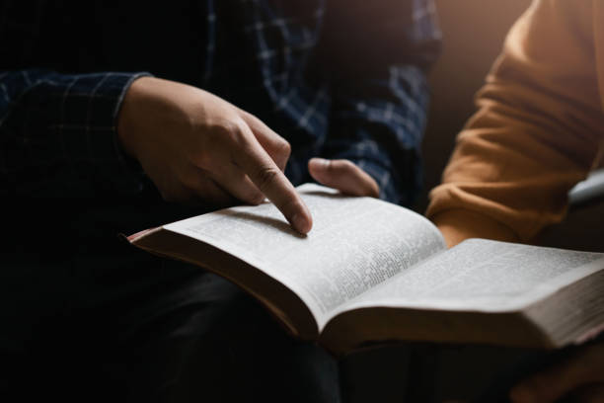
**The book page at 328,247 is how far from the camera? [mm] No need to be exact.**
Roughly 465 mm

